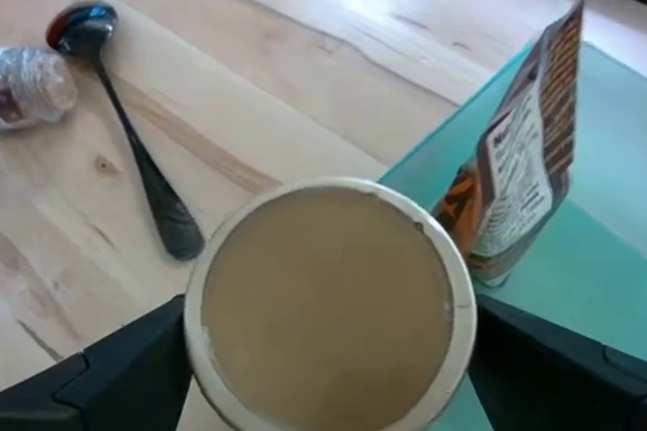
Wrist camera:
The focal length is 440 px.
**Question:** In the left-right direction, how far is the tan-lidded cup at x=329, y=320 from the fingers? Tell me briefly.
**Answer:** Should be 0.004 m left.

